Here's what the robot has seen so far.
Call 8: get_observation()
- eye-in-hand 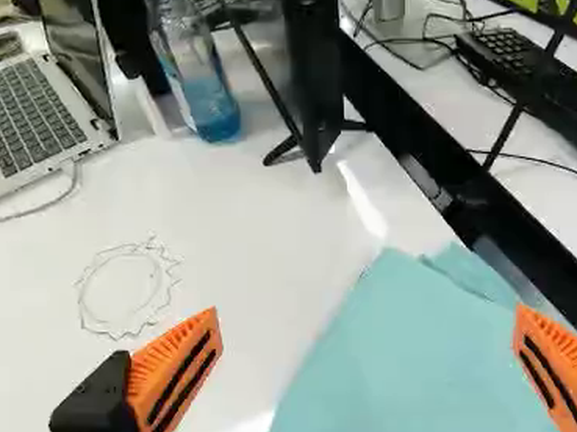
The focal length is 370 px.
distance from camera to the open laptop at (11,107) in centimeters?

62.7 centimetres

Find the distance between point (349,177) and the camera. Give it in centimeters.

46.8 centimetres

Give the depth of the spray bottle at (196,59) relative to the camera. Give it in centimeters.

46.2 centimetres

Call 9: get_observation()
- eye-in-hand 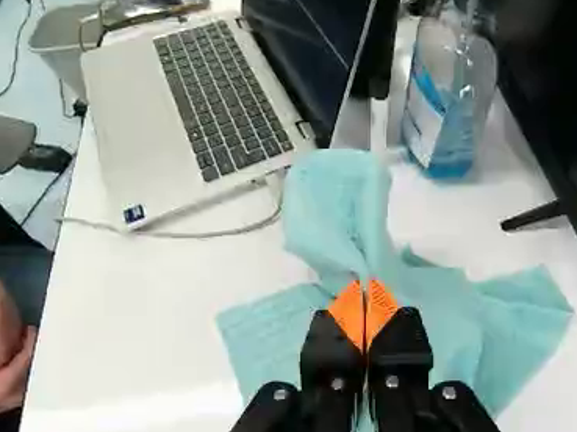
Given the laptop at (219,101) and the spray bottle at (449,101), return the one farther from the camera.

the laptop

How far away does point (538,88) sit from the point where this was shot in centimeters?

32.1 centimetres

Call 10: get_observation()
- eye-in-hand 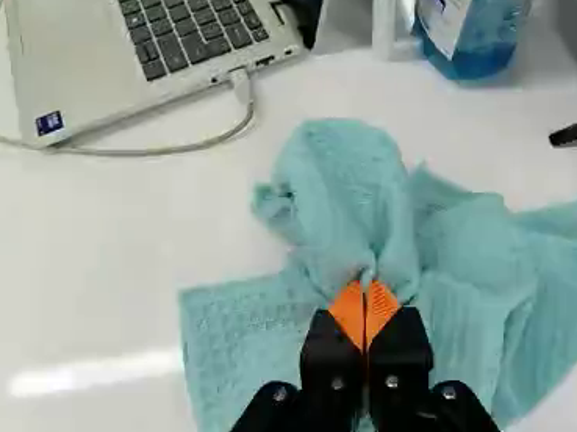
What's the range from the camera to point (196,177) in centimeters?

29.0 centimetres

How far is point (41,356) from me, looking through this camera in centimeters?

25.1 centimetres

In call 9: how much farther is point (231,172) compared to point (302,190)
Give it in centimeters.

20.6 centimetres

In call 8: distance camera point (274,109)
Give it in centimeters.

57.1 centimetres

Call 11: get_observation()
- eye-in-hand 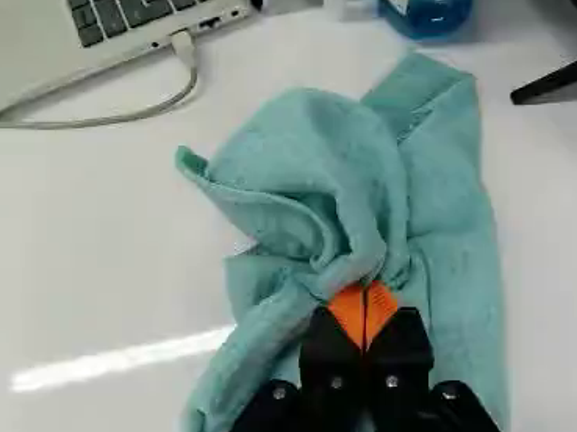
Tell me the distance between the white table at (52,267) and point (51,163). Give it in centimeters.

7.6 centimetres

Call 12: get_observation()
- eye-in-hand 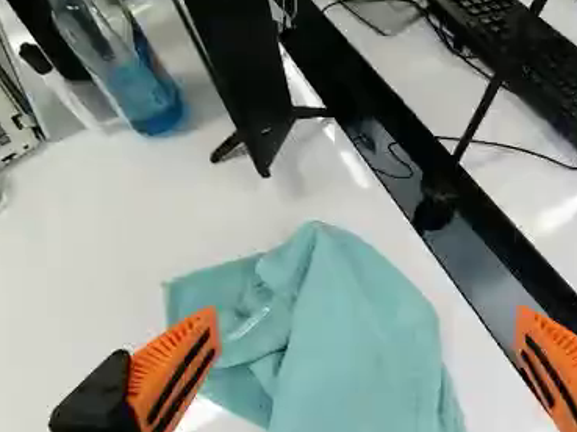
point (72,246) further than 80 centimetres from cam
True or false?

false

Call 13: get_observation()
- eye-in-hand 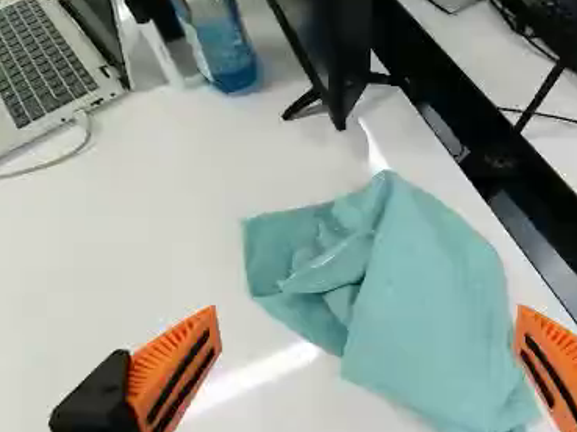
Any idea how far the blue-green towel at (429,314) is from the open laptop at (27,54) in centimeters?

62.8 centimetres

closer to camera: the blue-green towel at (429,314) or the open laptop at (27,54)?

the blue-green towel

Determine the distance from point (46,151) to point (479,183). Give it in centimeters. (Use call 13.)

51.5 centimetres

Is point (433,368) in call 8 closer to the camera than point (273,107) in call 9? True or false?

true

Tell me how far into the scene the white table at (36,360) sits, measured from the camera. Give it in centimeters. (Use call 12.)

37.9 centimetres

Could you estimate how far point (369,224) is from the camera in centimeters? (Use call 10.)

19.9 centimetres

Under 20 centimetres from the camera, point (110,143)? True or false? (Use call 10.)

false

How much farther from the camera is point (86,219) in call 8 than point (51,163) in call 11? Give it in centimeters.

19.7 centimetres

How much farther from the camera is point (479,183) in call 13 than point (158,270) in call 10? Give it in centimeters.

14.9 centimetres

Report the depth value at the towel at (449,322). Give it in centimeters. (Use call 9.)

29.9 centimetres

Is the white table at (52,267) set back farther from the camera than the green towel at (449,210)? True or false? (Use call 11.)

true

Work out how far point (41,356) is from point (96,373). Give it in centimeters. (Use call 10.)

3.7 centimetres

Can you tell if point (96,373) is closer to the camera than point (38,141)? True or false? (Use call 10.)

true

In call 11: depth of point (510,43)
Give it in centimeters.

26.6 centimetres

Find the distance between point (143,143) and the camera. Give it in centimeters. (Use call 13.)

49.1 centimetres

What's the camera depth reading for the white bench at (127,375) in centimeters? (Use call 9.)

33.7 centimetres

